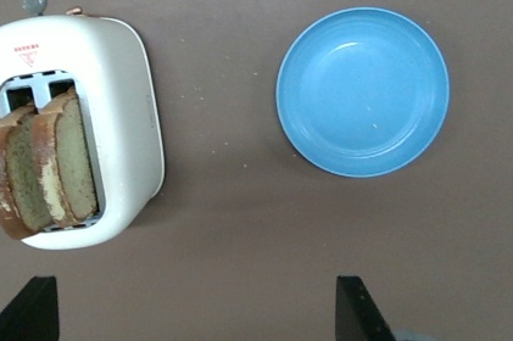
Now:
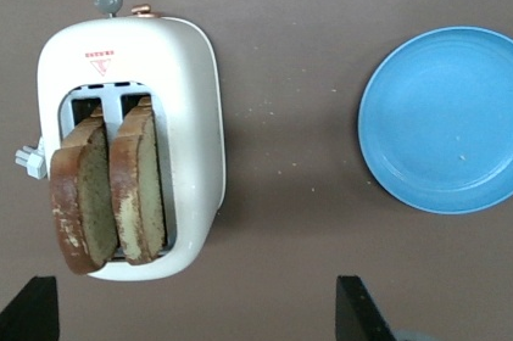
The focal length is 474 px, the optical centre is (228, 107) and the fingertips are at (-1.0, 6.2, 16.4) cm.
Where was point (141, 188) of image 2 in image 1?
[61, 157]
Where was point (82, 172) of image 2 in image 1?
[11, 147]
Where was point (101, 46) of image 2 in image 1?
[27, 41]
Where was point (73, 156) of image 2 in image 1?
[2, 133]
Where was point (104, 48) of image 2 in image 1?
[30, 42]
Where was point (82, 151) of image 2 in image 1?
[11, 130]
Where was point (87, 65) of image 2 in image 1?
[16, 58]
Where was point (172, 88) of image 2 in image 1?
[92, 73]
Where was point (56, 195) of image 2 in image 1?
out of view
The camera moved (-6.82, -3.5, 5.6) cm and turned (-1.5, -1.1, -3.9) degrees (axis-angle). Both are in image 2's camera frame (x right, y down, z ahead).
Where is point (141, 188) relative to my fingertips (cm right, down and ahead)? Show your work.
In image 1: (61, 157)
Lens distortion: small
With the camera's turn undone = (61, 157) rotated by (1.5, 1.1, 3.9) degrees = (69, 133)
Parallax in x = 69 − 141 = -72 px
Pixels from centre = 69 − 228 = -159 px
Depth = (focal length × move right − pixels from centre × move ahead) ÷ parallax = (474 × (-6.82) − (-159) × 5.6) ÷ (-72) = (-3232.68 − (-890.4)) ÷ (-72) = -2342.28 ÷ (-72) = 32.5 cm
Right of the camera = (x − centre x) × depth ÷ focal length = (141 − 228) × 32.5 ÷ 474 = -6.0 cm
Down from the camera = (y − centre y) × depth ÷ focal length = (188 − 107) × 32.5 ÷ 474 = 5.6 cm
Offset = (right, down, depth) − fingertips = (-6.0, 5.6, 32.5) − (-1.0, 6.2, 16.4) = (-5.0, -0.6, 16.1) cm
Between the fingers? no
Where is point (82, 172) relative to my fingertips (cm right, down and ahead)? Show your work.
In image 1: (11, 147)
Lens distortion: small
With the camera's turn undone = (11, 147) rotated by (1.5, 1.1, 3.9) degrees = (20, 120)
Parallax in x = 20 − 82 = -62 px
Pixels from centre = 20 − 228 = -208 px
Depth = (focal length × move right − pixels from centre × move ahead) ÷ parallax = (474 × (-6.82) − (-208) × 5.6) ÷ (-62) = (-3232.68 − (-1164.8)) ÷ (-62) = -2067.88 ÷ (-62) = 33.4 cm
Right of the camera = (x − centre x) × depth ÷ focal length = (82 − 228) × 33.4 ÷ 474 = -10.3 cm
Down from the camera = (y − centre y) × depth ÷ focal length = (172 − 107) × 33.4 ÷ 474 = 4.6 cm
Offset = (right, down, depth) − fingertips = (-10.3, 4.6, 33.4) − (-1.0, 6.2, 16.4) = (-9.3, -1.6, 17.0) cm
Between the fingers? no
